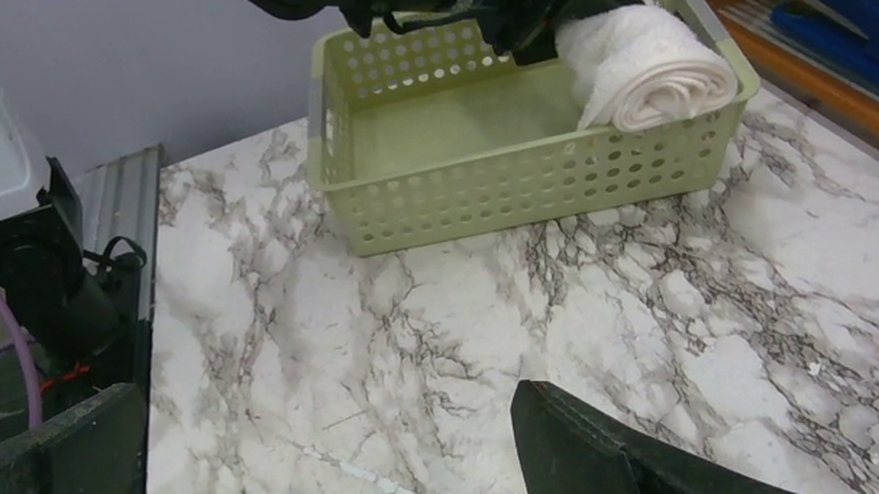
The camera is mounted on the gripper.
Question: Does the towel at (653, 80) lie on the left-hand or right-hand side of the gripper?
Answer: Right.

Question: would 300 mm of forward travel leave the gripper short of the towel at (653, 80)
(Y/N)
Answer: N.

